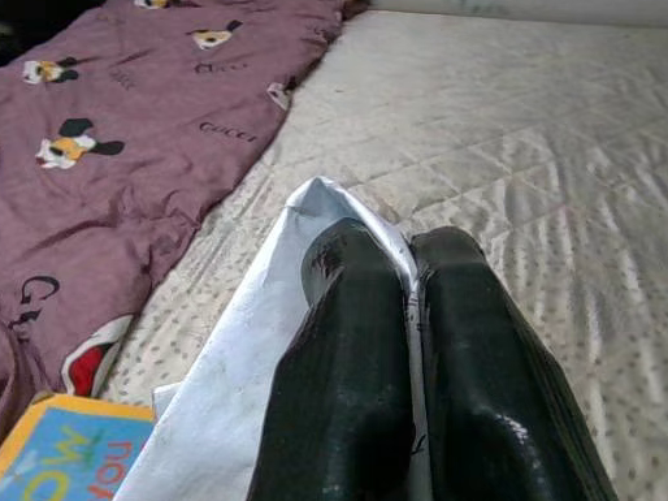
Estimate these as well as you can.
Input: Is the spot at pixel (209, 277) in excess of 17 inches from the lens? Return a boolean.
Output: true
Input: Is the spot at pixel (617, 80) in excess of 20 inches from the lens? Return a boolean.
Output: true
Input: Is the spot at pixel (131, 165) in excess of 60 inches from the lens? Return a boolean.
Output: false
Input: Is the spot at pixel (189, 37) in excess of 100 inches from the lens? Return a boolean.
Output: false
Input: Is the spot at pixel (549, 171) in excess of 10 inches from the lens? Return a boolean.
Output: true
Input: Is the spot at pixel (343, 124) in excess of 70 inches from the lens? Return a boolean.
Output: false
